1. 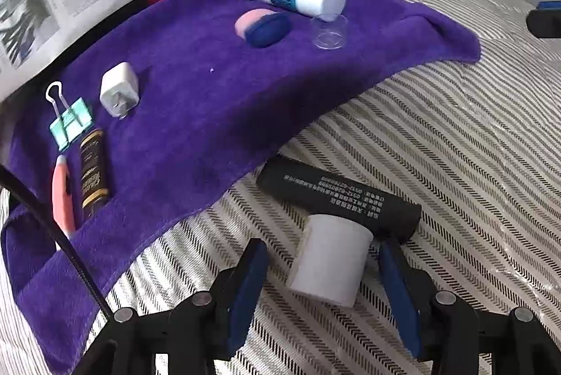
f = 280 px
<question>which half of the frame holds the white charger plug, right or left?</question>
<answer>left</answer>
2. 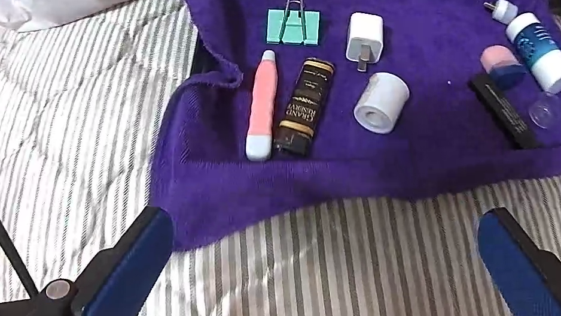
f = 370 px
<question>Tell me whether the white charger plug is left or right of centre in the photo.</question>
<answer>right</answer>
